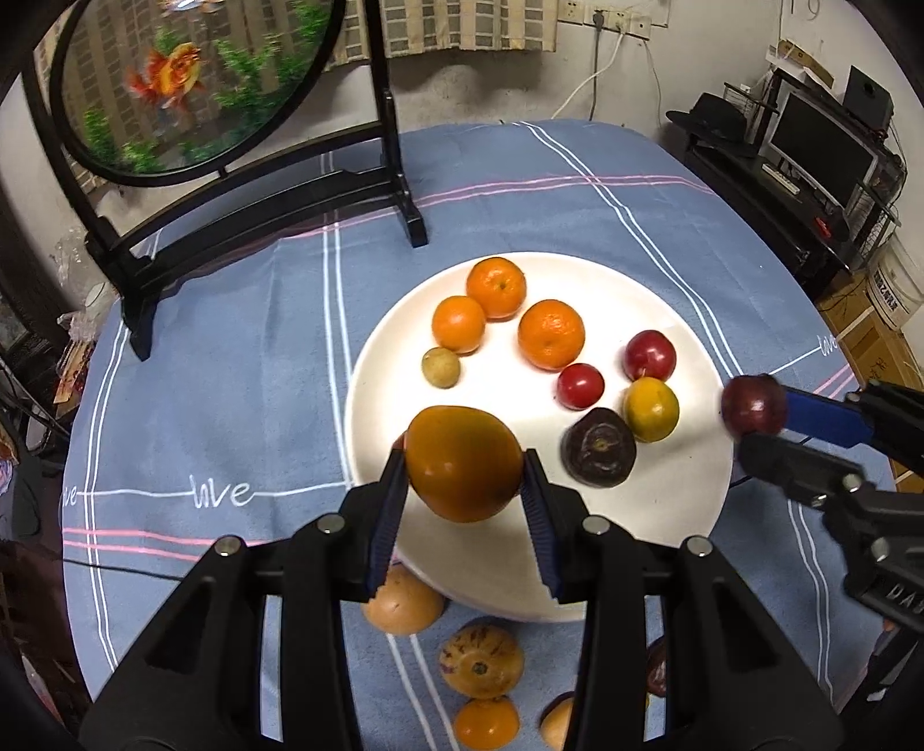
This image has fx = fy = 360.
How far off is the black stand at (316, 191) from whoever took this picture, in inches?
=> 12.3 in.
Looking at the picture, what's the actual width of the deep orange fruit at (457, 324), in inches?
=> Looks like 1.4 in.
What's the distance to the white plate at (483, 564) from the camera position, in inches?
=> I'd say 6.9 in.
